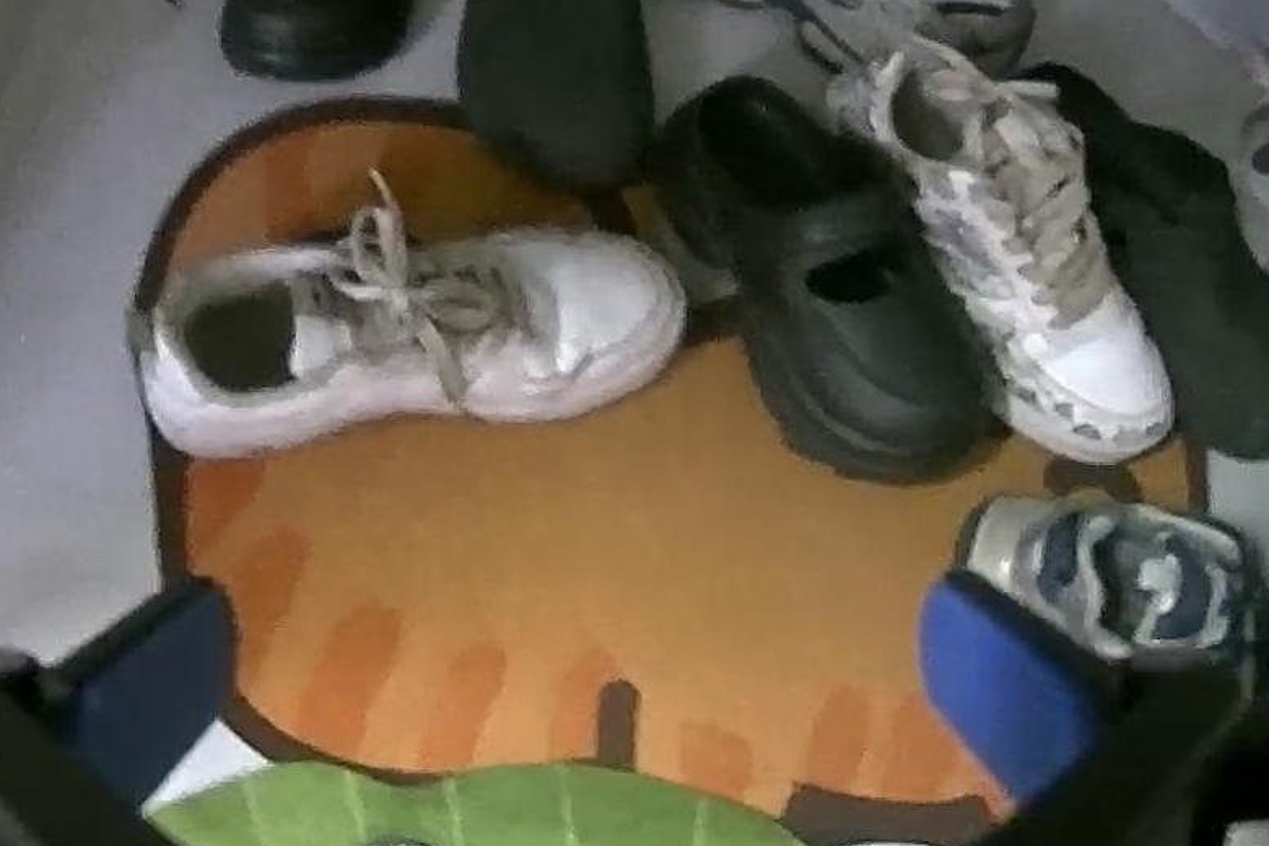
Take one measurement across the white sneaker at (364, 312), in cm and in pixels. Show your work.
True size ≈ 28.1 cm
Edges: (135, 339), (673, 276)
Size in the image = √((673 − 135)² + (339 − 276)²) = 542 px
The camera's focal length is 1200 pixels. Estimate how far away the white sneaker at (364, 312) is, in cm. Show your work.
Depth = focal length × true size / size in the image = 1200 × 28.1 / 542 = 62.2 cm
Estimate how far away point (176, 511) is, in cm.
61.9
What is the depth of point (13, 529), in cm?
61.1
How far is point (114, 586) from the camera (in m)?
0.607
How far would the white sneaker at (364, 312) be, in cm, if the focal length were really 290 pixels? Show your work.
Depth = focal length × true size / size in the image = 290 × 28.1 / 542 = 15.0 cm
